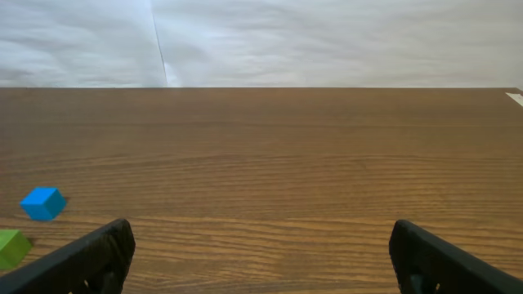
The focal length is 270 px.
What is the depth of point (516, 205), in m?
0.317
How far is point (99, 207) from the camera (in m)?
0.321
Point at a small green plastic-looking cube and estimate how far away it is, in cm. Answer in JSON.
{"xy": [15, 245], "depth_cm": 25.5}
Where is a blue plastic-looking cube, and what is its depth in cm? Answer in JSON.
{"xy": [42, 203], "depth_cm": 29.4}
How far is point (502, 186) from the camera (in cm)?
34.3
